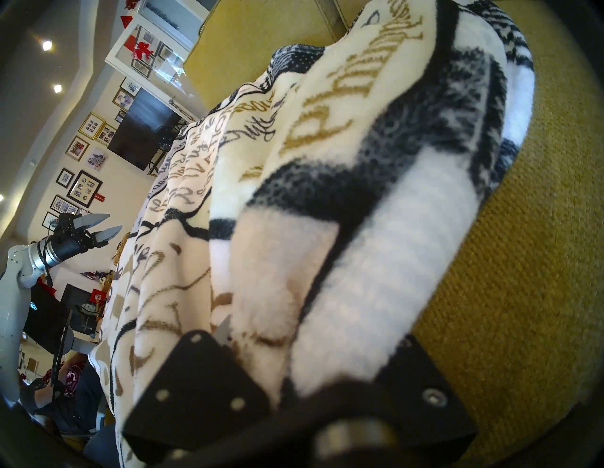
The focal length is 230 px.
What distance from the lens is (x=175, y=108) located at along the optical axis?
10.327 feet

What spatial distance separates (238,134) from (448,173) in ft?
0.560

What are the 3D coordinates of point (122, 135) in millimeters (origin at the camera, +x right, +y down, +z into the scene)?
(-3171, -1734, 3679)

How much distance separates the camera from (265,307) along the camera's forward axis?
0.226 ft

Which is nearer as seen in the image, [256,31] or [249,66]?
[256,31]

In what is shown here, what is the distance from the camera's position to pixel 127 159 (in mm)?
4009

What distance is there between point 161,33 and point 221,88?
3.134 meters

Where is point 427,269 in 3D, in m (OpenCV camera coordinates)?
(0.036, 0.010, 0.060)

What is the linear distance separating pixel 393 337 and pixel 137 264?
28.0 centimetres

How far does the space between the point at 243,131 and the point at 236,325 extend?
6.77 inches

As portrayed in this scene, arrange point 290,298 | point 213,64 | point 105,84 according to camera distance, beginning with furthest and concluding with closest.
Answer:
point 105,84 > point 213,64 > point 290,298

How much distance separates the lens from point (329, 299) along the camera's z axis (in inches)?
2.50

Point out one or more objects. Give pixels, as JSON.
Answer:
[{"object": "fleece", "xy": [295, 195]}]

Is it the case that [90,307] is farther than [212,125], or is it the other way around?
[90,307]

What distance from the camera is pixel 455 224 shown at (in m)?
0.060

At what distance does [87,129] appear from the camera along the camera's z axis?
3622 millimetres

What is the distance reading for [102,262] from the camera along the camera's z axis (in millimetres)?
3970

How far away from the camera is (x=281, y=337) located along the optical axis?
63mm
